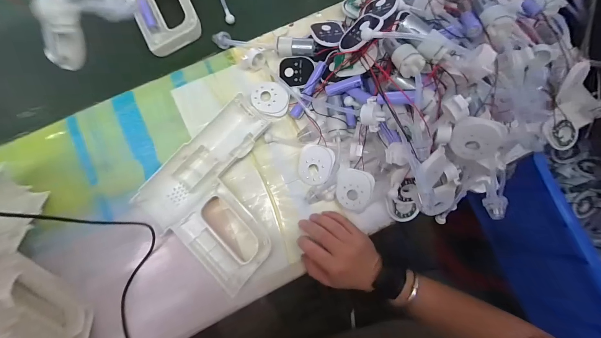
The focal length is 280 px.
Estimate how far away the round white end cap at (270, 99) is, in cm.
40.2
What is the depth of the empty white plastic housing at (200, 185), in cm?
37.7
